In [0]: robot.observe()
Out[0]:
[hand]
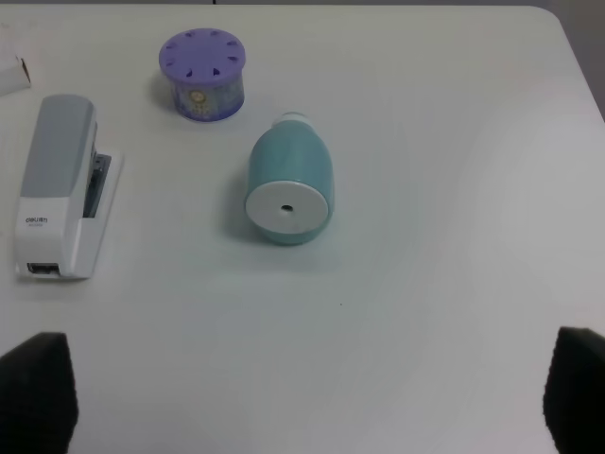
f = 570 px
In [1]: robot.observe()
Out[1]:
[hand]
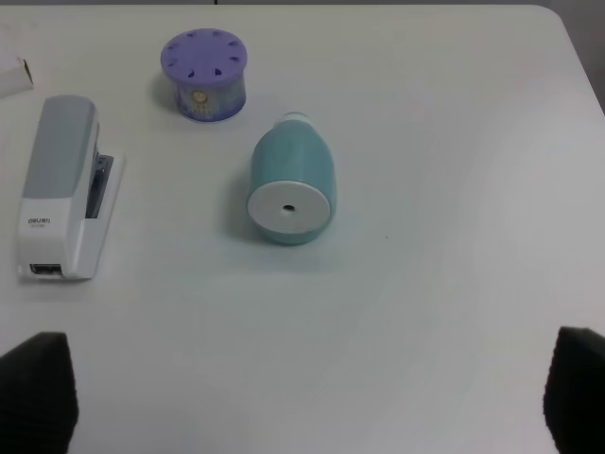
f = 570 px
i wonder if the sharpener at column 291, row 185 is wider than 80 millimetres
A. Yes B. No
B.
